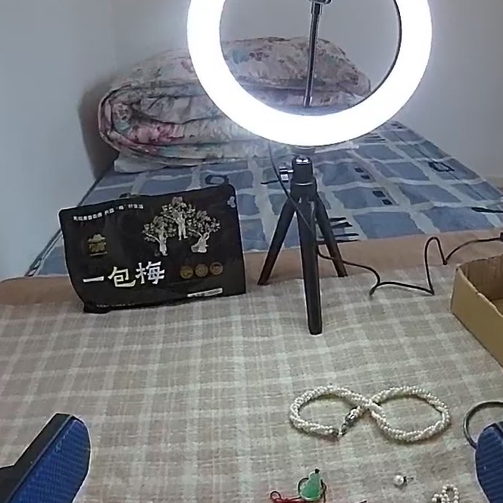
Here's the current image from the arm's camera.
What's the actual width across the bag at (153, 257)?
0.147 metres
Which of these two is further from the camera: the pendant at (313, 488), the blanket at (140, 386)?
The blanket
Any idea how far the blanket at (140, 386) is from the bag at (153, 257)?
0.184 metres
